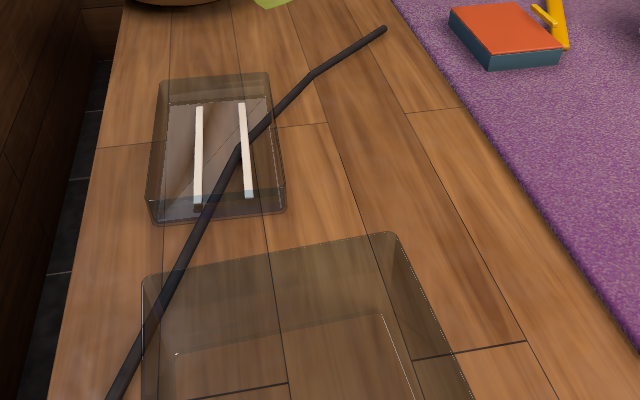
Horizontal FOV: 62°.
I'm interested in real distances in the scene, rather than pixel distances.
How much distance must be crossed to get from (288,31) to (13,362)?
106.1 centimetres

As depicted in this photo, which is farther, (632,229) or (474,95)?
(474,95)

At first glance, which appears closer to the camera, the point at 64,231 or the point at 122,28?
the point at 122,28

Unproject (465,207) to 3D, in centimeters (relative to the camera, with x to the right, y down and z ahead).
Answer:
(19.9, 1.0, 72.7)

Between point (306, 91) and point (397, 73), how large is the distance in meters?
0.179

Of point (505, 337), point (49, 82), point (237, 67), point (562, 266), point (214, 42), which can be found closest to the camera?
point (505, 337)

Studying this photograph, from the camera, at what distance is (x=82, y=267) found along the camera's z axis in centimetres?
65.3

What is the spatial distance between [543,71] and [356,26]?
1.292 ft

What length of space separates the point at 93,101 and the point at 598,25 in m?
1.988

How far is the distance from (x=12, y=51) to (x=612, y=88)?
62.65 inches

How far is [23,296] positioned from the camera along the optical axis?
144.4 centimetres

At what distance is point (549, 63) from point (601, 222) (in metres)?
0.410

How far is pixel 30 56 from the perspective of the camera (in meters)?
1.726

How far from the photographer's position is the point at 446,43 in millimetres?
1049

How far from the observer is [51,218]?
1.721 m

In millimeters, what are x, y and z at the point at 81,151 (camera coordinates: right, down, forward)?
(-925, -188, 2065)

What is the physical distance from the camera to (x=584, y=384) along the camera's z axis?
21.15 inches

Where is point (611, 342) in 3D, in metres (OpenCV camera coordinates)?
(0.313, 0.153, 0.572)

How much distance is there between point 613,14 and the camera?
3.747ft

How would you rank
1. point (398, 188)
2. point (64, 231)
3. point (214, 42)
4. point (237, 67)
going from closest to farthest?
point (398, 188) < point (237, 67) < point (214, 42) < point (64, 231)

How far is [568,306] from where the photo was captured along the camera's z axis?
1.990ft

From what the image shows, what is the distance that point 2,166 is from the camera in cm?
142.2
